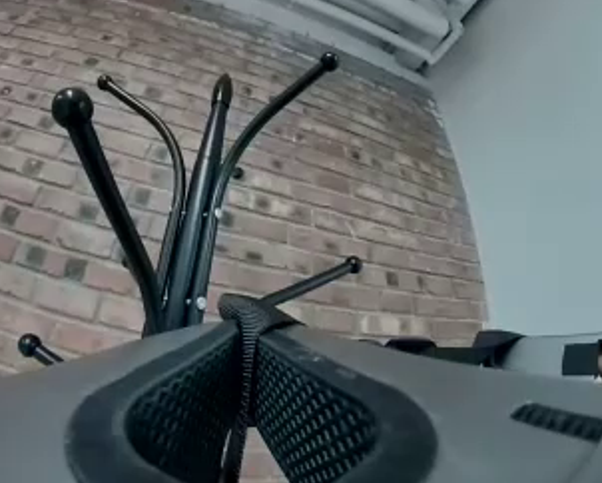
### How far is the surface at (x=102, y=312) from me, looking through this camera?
approximately 47.0 cm

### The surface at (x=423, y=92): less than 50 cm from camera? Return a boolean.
false

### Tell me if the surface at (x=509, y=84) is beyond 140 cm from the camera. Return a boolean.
false

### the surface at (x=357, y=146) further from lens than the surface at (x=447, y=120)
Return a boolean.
false

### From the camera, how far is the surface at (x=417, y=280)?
approximately 84.9 cm

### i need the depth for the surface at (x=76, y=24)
approximately 58.4 cm

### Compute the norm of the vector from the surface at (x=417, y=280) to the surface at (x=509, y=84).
approximately 82.7 cm

